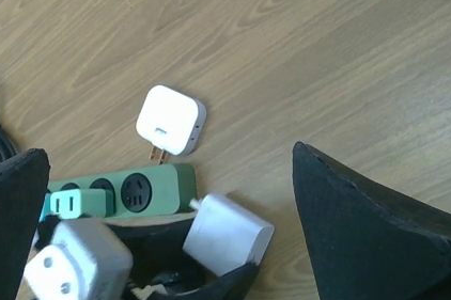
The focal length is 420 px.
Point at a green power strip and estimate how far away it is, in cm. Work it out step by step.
Location: (154, 190)
Edge pixels: (116, 172), (120, 217)
Apparent size = √((120 - 116)² + (217 - 172)²) = 45 px
True size ≈ 4.3 cm
Distance from the camera = focal length · true size / apparent size = 420 · 4.3 / 45 = 40.1 cm
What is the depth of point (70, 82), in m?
0.515
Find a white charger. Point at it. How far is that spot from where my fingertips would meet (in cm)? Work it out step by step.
Where the fingertips would meet: pixel (168, 155), depth ≈ 14.9 cm
White charger: pixel (171, 121), depth ≈ 40.3 cm
Forward = object depth - fingertip depth = 40.3 - 14.9 = 25.4 cm
Right of the fingertips ≈ -0.6 cm
Down from the fingertips ≈ 0.1 cm
Straight-line distance = √(forward² + right² + down²) = √(25.4² + (-0.6)² + 0.1²) = 25.4 cm
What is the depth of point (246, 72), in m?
0.386
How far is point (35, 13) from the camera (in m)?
0.577
